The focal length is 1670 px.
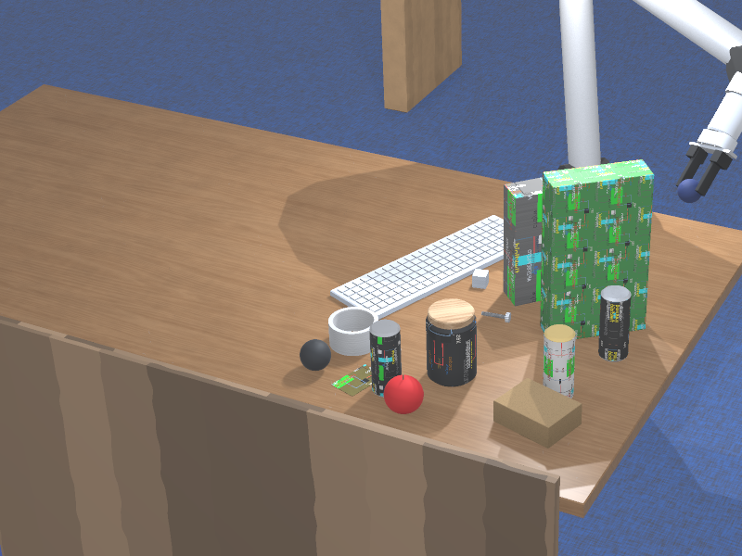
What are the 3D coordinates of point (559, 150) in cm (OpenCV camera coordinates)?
(59.2, -40.0, 524.2)

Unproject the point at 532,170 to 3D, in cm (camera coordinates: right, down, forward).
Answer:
(49.8, -33.2, 513.7)

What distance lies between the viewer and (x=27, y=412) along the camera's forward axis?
2.978m

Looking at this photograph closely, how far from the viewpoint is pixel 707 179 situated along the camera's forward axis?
2907 millimetres

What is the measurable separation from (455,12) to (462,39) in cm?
34.7

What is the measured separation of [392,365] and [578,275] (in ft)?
1.251

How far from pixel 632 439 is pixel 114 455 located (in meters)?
0.895

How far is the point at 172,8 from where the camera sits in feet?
20.909

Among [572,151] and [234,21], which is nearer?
[572,151]

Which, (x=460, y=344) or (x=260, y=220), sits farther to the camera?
(x=260, y=220)

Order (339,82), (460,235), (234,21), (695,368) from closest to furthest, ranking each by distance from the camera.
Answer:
(460,235)
(695,368)
(339,82)
(234,21)

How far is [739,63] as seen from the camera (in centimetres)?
292.9

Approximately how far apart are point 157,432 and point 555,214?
2.568 feet

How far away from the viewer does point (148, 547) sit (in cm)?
299.7

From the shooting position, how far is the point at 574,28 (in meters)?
3.231

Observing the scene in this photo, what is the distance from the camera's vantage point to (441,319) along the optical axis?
9.465 feet

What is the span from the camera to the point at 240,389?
2.696 meters
